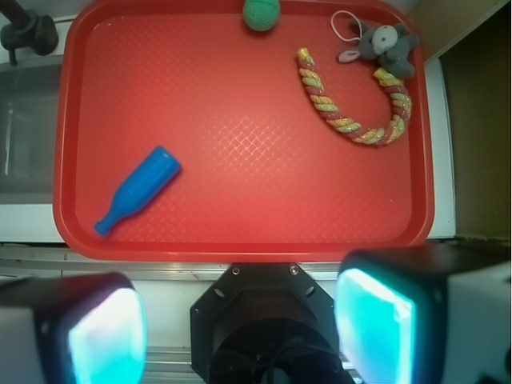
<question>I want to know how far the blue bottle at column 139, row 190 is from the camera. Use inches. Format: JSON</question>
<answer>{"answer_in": 10.6}</answer>
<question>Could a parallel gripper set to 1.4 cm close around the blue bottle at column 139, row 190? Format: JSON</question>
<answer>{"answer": false}</answer>
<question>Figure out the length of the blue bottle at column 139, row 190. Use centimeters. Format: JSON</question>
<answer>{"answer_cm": 11.6}</answer>
